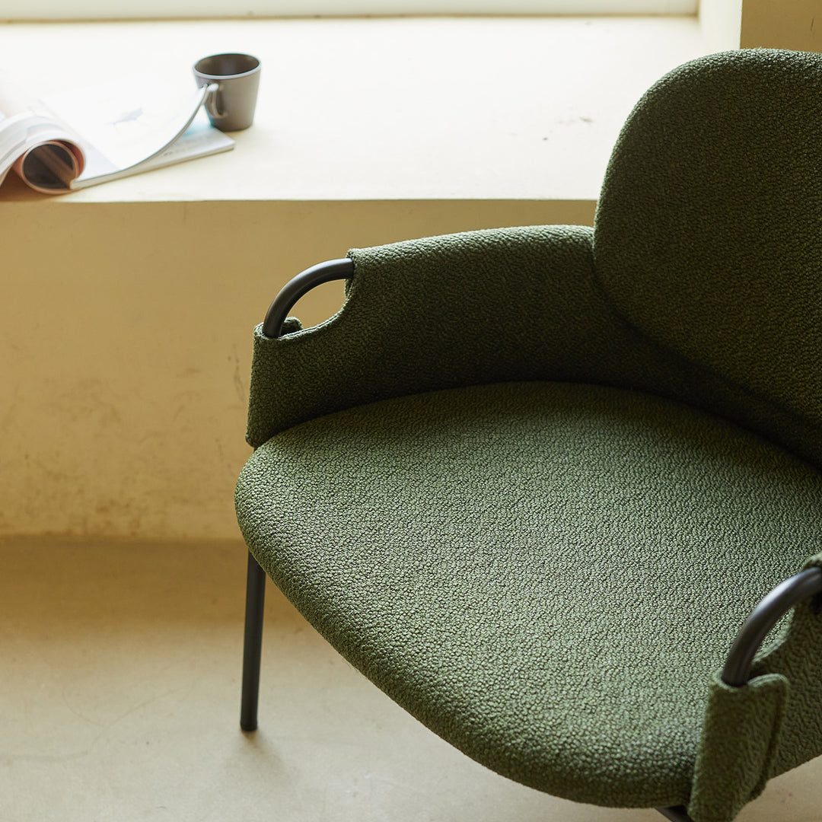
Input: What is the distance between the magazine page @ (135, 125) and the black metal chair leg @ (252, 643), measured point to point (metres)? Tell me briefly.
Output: Somewhere around 0.71 metres.
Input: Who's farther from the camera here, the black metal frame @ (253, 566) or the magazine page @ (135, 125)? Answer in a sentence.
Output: The magazine page is farther.
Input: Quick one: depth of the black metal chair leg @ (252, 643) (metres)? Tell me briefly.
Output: About 1.71 metres.
